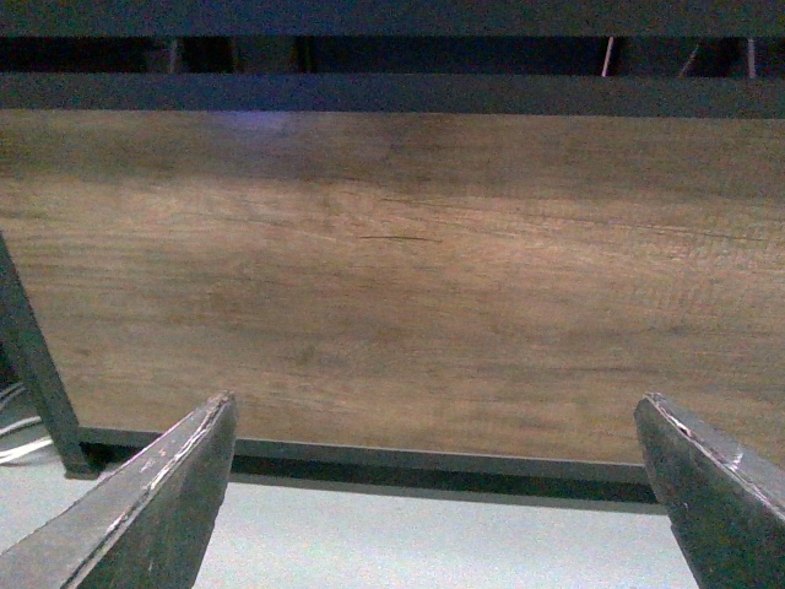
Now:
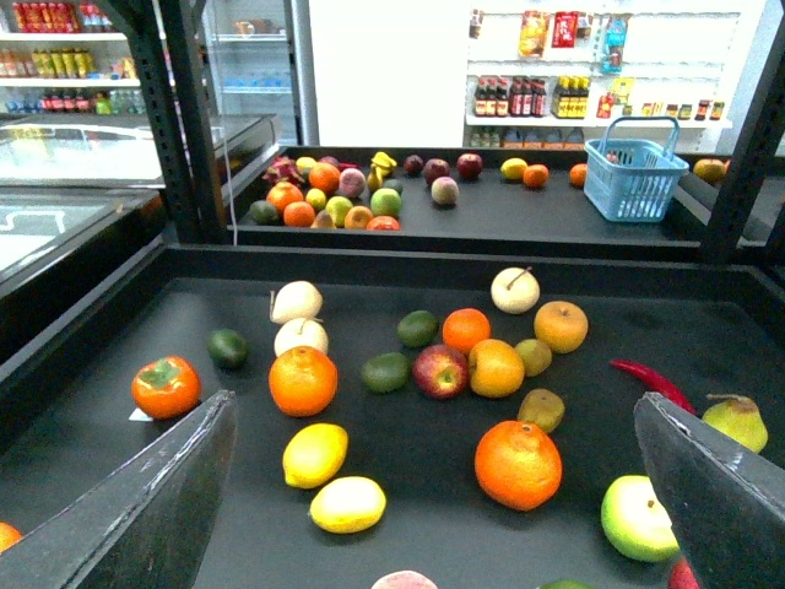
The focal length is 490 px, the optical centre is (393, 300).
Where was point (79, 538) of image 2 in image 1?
on the gripper
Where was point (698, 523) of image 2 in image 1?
on the gripper
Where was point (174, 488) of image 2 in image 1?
on the gripper
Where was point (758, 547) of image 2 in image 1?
on the gripper
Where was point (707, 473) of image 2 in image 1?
on the gripper
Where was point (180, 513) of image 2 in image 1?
on the gripper
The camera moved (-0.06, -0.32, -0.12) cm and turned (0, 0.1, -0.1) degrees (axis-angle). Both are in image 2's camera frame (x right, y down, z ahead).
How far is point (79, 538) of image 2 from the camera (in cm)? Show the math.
In image 1: it moves with the camera, so can't triangulate
Depth by eye ≈ 6.2 cm
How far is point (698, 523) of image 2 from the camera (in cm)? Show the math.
In image 1: it moves with the camera, so can't triangulate
Depth by eye ≈ 8.2 cm
